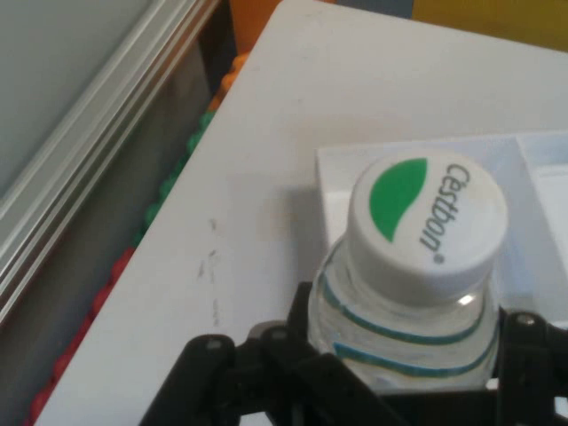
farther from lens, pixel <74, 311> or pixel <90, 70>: pixel <74, 311>
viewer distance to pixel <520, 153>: 52 cm
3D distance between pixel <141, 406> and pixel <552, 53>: 64 cm
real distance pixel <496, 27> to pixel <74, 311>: 84 cm
